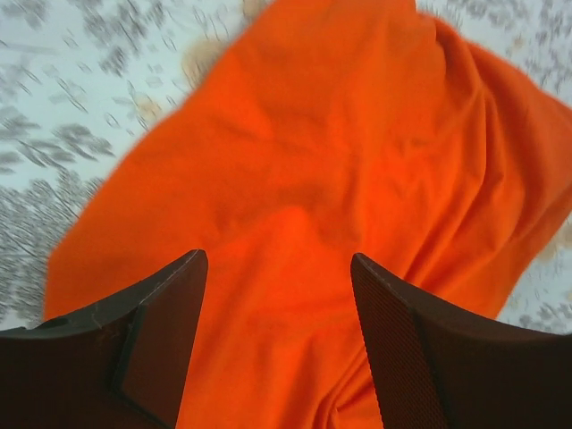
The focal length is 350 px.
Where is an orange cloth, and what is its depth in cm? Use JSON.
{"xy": [352, 129], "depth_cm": 24.8}
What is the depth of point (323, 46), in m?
0.245
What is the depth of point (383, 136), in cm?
27.1
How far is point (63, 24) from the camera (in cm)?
20.3
